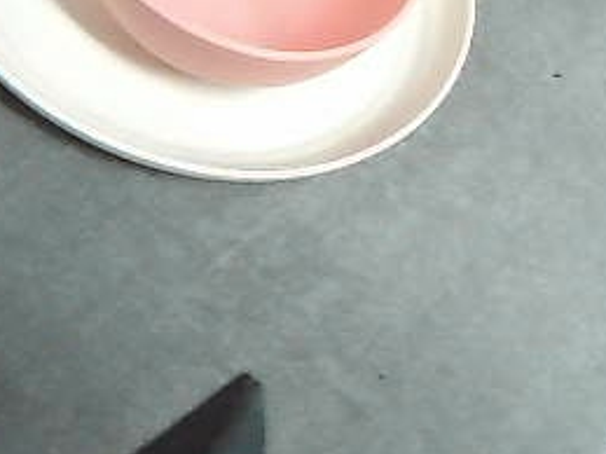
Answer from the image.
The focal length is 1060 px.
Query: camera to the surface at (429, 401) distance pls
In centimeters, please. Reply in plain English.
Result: The surface at (429, 401) appears at a camera distance of 36.2 cm.
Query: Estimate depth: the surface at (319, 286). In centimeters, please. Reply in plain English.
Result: The distance from the camera to the surface at (319, 286) is 36.8 cm.
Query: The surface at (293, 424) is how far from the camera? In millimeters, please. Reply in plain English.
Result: The z-distance from the camera to the surface at (293, 424) is 345 mm.
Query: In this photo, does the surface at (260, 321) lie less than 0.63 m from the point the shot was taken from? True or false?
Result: True
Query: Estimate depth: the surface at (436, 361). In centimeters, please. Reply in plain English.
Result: The distance between the lens and the surface at (436, 361) is 36.9 cm.
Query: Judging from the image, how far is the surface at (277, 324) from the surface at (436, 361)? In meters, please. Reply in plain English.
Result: The vector from the surface at (277, 324) to the surface at (436, 361) has a length of 0.057 m.
